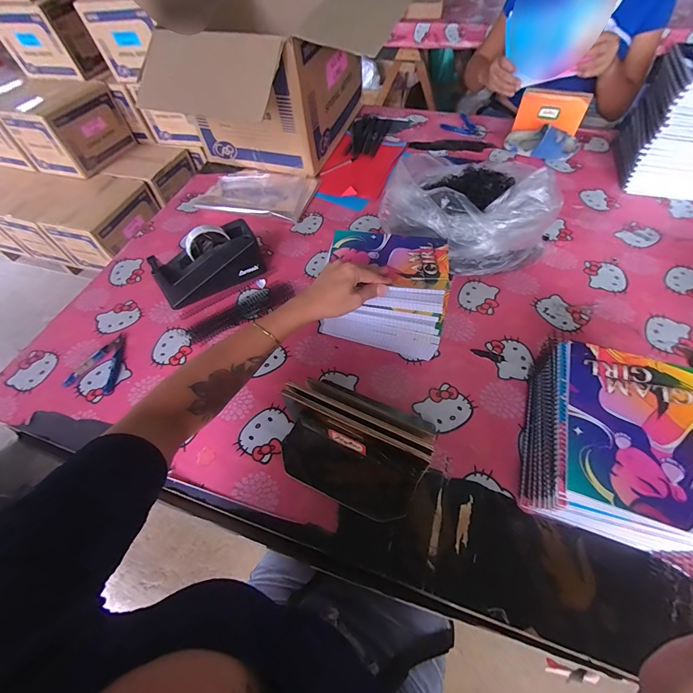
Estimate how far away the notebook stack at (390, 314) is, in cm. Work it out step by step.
Endpoints: (328, 260), (449, 277)
True size ≈ 21.4 cm
Apparent size = √((449 - 328)² + (277 - 260)²) = 122 px
Focal length ≈ 330 px
Depth = focal length × true size / apparent size = 330 × 21.4 / 122 = 57.9 cm
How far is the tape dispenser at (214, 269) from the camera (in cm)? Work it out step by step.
Endpoints: (155, 282), (257, 239)
True size ≈ 21.2 cm
Apparent size = √((257 - 155)² + (282 - 239)²) = 111 px
Depth = focal length × true size / apparent size = 330 × 21.2 / 111 = 63.0 cm
